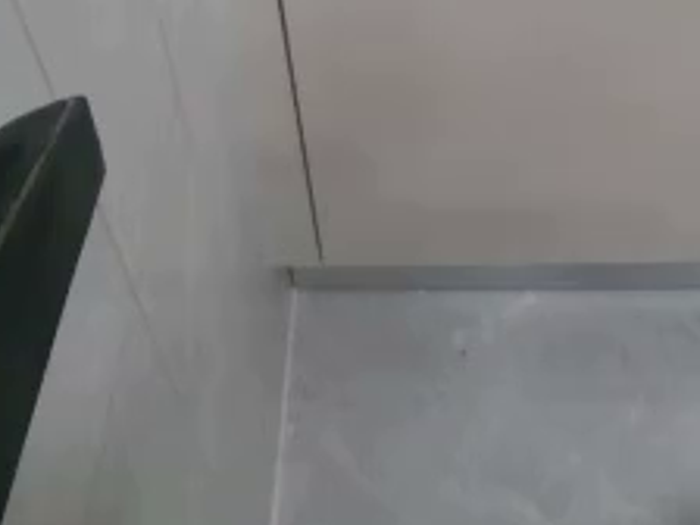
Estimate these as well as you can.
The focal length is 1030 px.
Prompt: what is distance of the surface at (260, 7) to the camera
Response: 528 millimeters

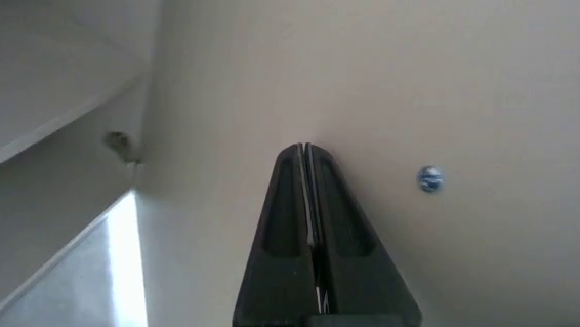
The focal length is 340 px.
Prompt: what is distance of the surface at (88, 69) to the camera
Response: 406 millimeters

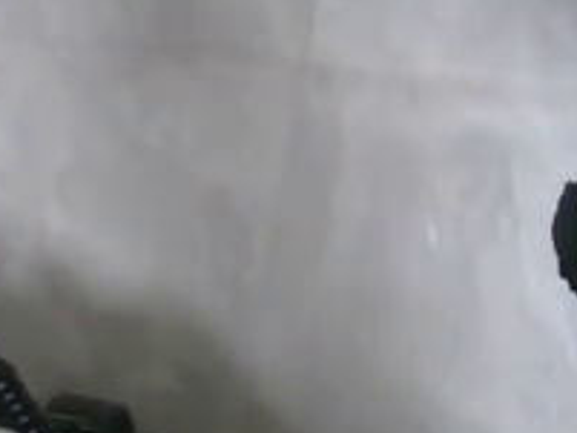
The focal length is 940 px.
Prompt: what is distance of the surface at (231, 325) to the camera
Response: 788 millimeters

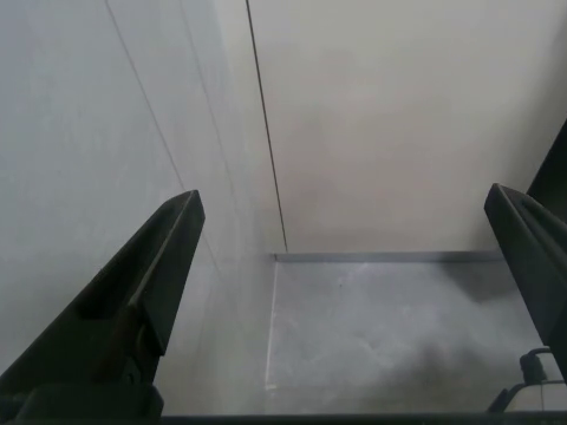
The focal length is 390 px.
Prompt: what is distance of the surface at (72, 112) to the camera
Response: 182 millimeters

